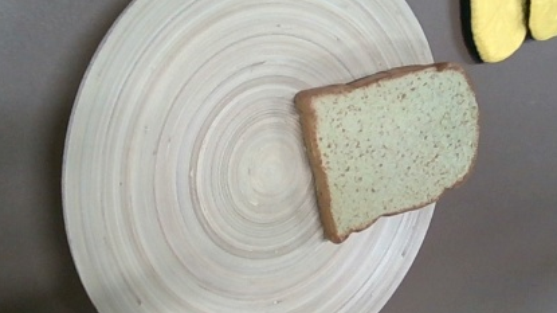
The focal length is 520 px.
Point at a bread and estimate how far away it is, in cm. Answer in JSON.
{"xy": [391, 137], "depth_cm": 38.7}
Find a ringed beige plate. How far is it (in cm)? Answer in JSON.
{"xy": [207, 263], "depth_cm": 34.9}
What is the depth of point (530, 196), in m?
0.610
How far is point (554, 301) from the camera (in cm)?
71.2
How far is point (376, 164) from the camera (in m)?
0.388
